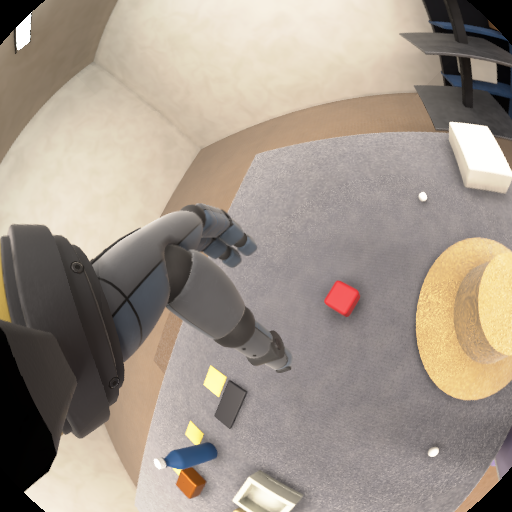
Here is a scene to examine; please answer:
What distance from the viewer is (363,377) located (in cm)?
29.1

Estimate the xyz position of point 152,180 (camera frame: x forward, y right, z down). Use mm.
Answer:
(3304, -1992, -1453)

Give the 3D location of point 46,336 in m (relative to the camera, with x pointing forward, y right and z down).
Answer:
(0.016, -0.031, 0.012)

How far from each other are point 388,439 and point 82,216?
12.993ft

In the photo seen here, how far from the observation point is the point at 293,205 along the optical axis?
0.57 m

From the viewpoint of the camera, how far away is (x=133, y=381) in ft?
6.63

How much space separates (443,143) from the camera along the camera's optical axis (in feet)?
1.09

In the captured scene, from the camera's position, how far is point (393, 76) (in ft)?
4.05

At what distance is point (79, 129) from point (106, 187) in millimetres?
1281

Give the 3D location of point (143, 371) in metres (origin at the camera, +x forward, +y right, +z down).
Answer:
(1.961, -1.428, 1.466)

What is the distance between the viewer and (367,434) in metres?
0.23

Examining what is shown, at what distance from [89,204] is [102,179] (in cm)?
48.9

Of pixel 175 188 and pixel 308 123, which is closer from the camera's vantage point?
pixel 308 123

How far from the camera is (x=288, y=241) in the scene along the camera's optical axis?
1.745 ft

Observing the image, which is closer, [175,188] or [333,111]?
[333,111]

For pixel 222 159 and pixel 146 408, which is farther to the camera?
pixel 222 159

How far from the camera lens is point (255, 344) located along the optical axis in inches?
3.61

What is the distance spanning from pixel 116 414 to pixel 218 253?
13.108 ft

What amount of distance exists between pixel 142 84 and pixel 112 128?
3.331 feet

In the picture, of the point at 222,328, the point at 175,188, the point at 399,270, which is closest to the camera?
the point at 222,328

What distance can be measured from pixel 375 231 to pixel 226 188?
228.4 centimetres

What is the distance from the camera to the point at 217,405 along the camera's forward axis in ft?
1.42

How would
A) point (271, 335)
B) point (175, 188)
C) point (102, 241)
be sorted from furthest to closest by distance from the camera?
point (175, 188) > point (102, 241) > point (271, 335)
